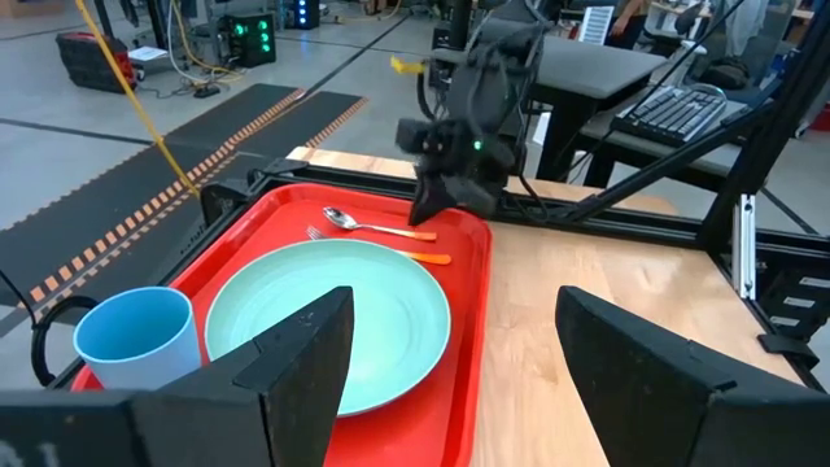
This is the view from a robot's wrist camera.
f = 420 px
- If I push the blue cup from its right side, will it move toward the centre or away from the centre of the photo?
= away from the centre
- Pushed sideways the long way to the frame's border, which border does the blue cup hit, left or right?
= right
